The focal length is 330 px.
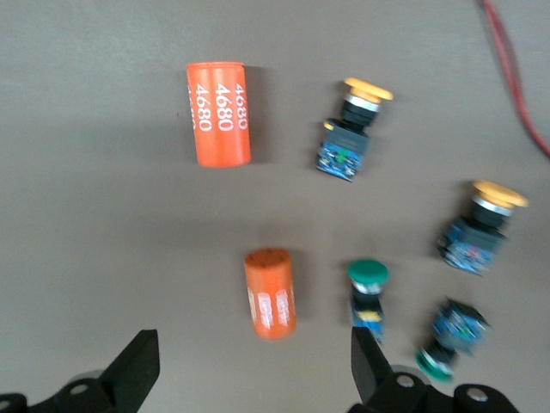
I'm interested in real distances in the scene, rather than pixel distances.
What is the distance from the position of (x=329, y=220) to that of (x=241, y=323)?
0.528 feet

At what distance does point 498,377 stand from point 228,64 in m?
0.43

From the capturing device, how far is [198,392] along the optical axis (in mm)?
426

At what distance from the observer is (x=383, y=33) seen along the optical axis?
26.7cm

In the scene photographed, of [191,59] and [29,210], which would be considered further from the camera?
[29,210]

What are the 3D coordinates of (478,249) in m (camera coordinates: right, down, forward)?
(0.177, 0.034, 0.291)

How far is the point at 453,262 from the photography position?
301mm

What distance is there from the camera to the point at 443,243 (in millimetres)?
315

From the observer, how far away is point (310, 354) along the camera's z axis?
1.270 feet

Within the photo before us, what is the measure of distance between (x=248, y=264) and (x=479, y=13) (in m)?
0.28

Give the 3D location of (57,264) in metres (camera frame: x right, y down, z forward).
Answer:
(-0.253, 0.062, 0.378)

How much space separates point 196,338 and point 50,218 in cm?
21.1

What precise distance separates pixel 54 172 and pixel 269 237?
0.23 meters

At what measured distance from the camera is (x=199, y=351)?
402 mm

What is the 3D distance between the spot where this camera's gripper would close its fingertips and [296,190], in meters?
0.18

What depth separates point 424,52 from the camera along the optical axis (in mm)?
268

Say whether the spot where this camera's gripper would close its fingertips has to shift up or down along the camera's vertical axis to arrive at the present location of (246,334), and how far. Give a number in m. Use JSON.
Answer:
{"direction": "down", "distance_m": 0.082}

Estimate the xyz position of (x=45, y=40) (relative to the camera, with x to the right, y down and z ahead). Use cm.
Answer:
(-20.7, -15.1, 29.5)

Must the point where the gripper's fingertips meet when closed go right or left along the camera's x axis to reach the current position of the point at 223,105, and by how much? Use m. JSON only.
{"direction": "left", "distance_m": 0.033}

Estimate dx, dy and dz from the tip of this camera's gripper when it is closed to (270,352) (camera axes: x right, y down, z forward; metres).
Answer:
(0.002, 0.105, 0.227)

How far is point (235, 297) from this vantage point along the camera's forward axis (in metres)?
0.37

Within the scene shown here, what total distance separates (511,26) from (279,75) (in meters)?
0.18

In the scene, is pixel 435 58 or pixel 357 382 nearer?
pixel 357 382

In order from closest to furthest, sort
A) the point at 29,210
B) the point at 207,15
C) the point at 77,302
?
the point at 207,15
the point at 29,210
the point at 77,302

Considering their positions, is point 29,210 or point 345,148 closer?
point 345,148

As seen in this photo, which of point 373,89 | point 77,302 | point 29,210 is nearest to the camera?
point 373,89

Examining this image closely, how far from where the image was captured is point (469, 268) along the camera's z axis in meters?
0.30
